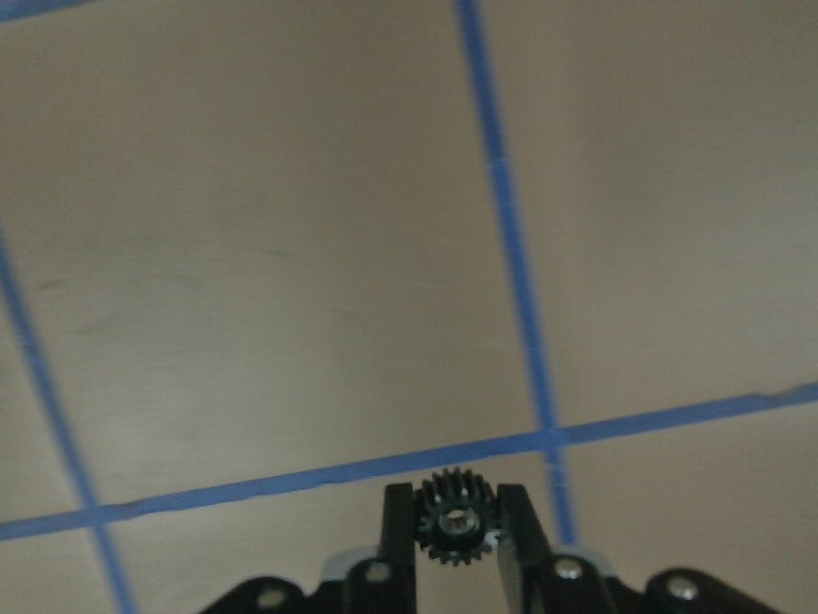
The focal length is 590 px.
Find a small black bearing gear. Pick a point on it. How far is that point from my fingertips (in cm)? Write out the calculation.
Where the fingertips would meet: pixel (455, 521), depth ≈ 16.0 cm
Small black bearing gear: pixel (455, 504), depth ≈ 14.8 cm
Ahead = object depth - fingertip depth = 14.8 - 16.0 = -1.2 cm
Right of the fingertips ≈ -0.1 cm
Down from the fingertips ≈ -0.9 cm
Straight-line distance = sqrt(ahead^2 + right^2 + down^2) = sqrt((-1.2)^2 + (-0.1)^2 + (-0.9)^2) = 1.5 cm
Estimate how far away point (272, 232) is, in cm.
27.6
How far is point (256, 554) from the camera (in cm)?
31.2
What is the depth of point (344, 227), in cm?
27.5
